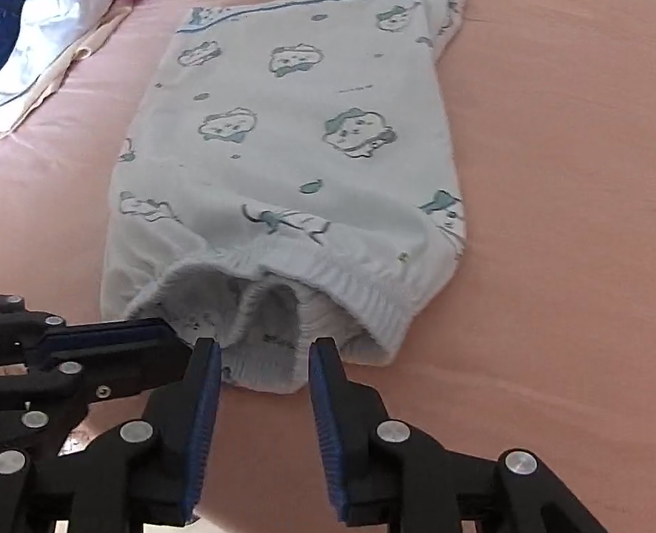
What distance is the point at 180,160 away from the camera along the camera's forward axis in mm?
242

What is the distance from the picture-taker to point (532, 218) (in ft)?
0.600

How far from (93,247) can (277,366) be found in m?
0.153

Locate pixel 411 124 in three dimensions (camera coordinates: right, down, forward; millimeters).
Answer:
(47, -76, 218)

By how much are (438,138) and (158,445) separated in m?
0.193

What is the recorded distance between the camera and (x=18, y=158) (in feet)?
1.063

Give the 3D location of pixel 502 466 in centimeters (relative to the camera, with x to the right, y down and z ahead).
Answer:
(3.5, 3.9, 7.2)

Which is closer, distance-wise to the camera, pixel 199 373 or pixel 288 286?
pixel 199 373

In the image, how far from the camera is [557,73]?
8.92 inches

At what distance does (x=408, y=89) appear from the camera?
0.233 metres

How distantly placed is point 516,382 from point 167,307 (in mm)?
141

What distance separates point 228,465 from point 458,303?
115mm

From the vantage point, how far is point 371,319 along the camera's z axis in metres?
0.145

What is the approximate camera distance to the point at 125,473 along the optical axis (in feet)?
0.208

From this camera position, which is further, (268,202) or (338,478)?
(268,202)

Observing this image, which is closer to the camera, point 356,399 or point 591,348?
point 356,399

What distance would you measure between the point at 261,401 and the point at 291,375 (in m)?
0.020

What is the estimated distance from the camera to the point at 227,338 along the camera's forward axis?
0.161 m

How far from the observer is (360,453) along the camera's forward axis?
78mm

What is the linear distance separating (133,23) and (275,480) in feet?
1.716

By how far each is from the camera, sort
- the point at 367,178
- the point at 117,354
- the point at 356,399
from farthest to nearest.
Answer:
the point at 367,178, the point at 117,354, the point at 356,399

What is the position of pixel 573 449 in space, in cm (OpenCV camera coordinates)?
(9.5, 6.9, 13.0)

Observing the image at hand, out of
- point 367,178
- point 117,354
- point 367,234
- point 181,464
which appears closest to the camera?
point 181,464
